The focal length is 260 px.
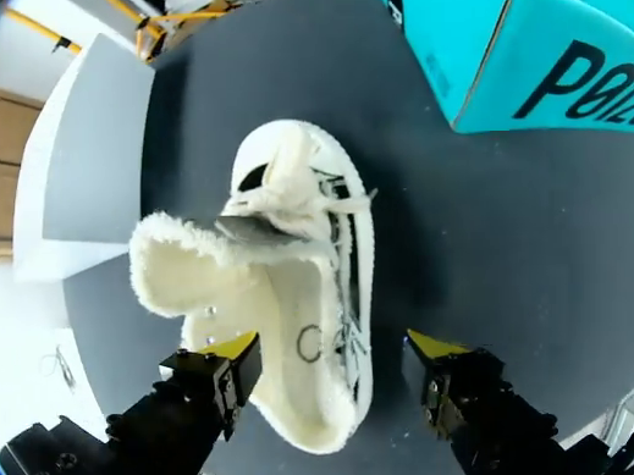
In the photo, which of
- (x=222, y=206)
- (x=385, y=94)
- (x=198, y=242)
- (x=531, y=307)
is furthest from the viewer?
(x=222, y=206)

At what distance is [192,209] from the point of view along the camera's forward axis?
24.7 cm

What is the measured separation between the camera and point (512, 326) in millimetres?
160

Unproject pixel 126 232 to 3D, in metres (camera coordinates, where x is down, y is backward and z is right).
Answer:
(-0.007, -0.247, -0.227)

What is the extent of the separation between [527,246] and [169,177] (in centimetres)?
36.7

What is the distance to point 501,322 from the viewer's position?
0.16 meters

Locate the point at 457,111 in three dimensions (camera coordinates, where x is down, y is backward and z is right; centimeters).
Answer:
(-9.5, -15.6, 10.3)

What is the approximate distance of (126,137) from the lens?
0.25m

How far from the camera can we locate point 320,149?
0.16 metres

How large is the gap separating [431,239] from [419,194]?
37 millimetres

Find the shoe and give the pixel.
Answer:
[298, 286]

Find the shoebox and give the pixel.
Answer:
(517, 40)

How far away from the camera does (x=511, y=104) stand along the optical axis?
12.9 centimetres

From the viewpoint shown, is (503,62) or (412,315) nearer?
(503,62)

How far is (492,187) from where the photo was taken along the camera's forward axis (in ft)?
0.57

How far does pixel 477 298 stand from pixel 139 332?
1.263 feet

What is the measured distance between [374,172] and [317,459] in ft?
0.95

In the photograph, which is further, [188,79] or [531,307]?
[188,79]

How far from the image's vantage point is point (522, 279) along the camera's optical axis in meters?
0.16
